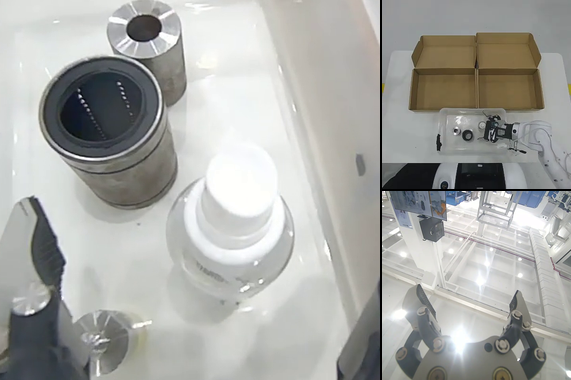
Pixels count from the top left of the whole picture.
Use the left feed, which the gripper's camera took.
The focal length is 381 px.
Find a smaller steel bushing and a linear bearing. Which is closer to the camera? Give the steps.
Smaller steel bushing: pixel (145, 46), depth ~ 18.9 cm
Linear bearing: pixel (111, 151), depth ~ 14.9 cm
Compare the depths: 14.9 < 18.9
Closer to the camera: linear bearing
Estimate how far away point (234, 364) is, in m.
0.189
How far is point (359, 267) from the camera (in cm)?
18.8
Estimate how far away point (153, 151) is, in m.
0.164
